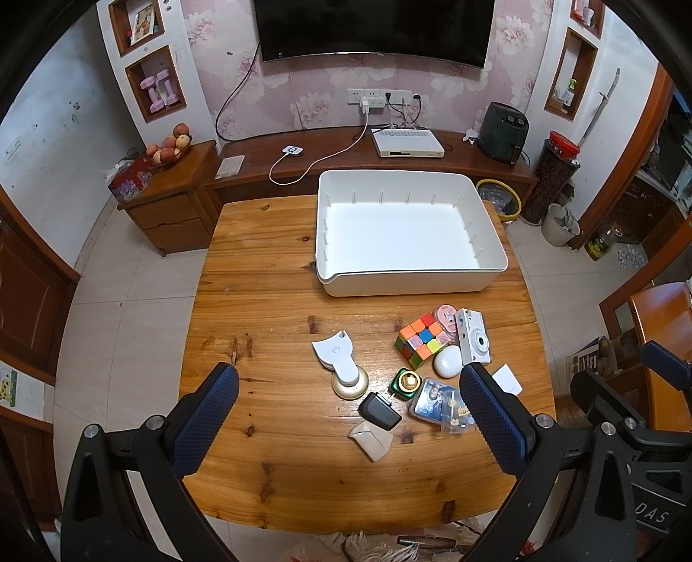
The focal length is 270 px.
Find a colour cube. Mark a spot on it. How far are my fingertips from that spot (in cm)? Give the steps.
Where the fingertips would meet: pixel (346, 358), depth ≈ 13.1 cm
Colour cube: pixel (424, 336), depth ≈ 33.7 cm
Ahead = object depth − fingertip depth = 33.7 − 13.1 = 20.6 cm
Right of the fingertips ≈ 10.2 cm
Down from the fingertips ≈ 2.8 cm
Straight-line distance = √(ahead² + right² + down²) = √(20.6² + 10.2² + 2.8²) = 23.2 cm
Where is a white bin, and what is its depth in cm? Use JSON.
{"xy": [392, 231], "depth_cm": 48.7}
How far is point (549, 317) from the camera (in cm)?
105.0
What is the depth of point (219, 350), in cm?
37.8
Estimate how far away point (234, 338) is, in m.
0.39
